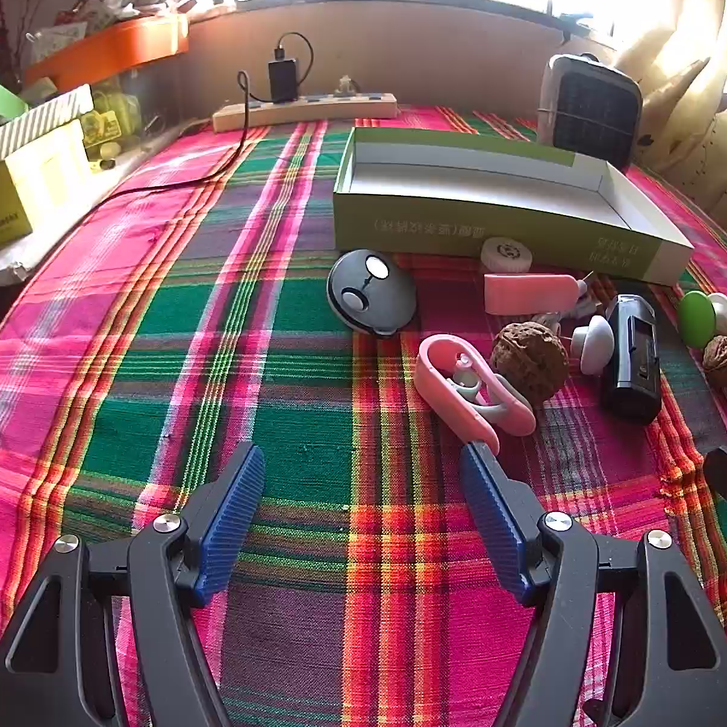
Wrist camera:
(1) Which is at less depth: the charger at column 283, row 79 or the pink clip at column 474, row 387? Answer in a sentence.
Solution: In the comparison between the charger at column 283, row 79 and the pink clip at column 474, row 387, the closer to the camera is the pink clip.
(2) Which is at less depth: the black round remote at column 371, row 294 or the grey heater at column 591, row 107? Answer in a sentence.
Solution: In the comparison between the black round remote at column 371, row 294 and the grey heater at column 591, row 107, the closer to the camera is the black round remote.
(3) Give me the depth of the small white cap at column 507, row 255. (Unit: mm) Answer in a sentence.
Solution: Looking through the camera, the small white cap at column 507, row 255 is about 172 mm away.
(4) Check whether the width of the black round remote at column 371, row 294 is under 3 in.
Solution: Yes.
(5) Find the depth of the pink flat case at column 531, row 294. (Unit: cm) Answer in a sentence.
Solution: Along the camera's viewing axis, the pink flat case at column 531, row 294 is 15.2 cm out.
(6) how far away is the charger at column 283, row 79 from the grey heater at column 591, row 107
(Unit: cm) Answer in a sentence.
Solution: The distance of the grey heater at column 591, row 107 from the charger at column 283, row 79 is about 38.4 cm.
